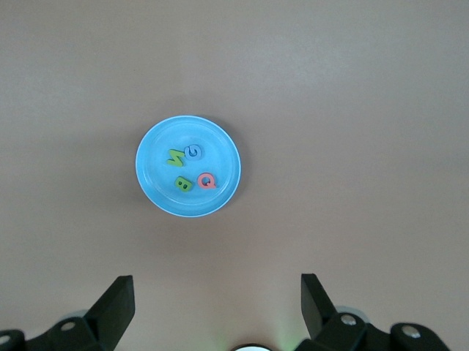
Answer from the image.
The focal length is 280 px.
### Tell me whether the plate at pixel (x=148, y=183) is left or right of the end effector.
Left.

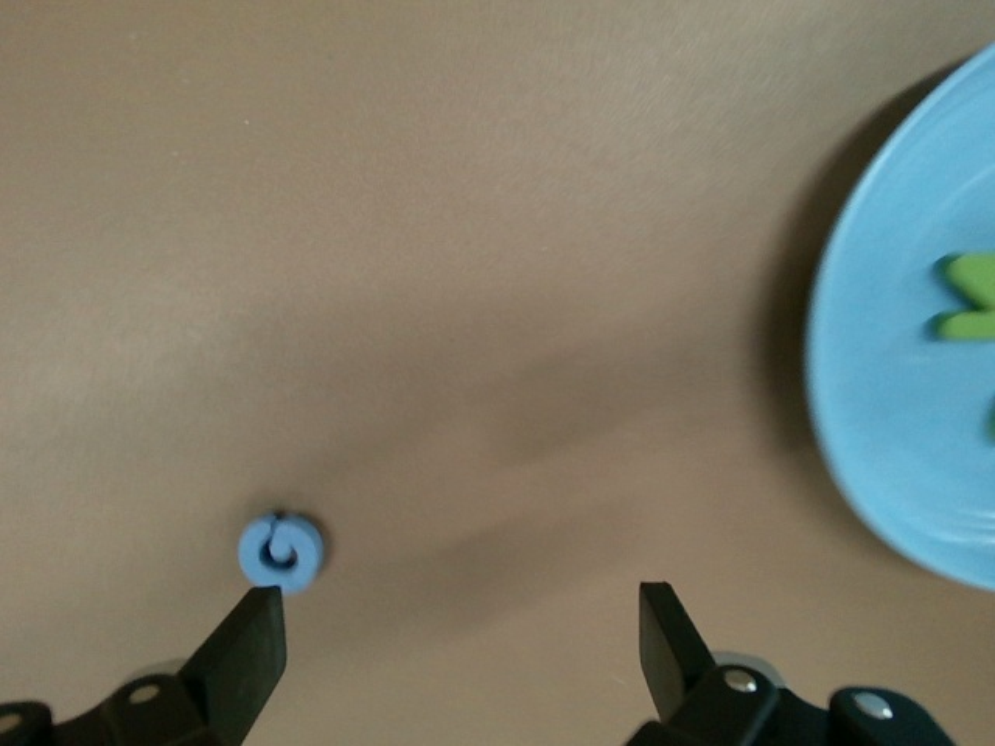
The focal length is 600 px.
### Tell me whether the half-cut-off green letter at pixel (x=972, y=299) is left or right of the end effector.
Right.

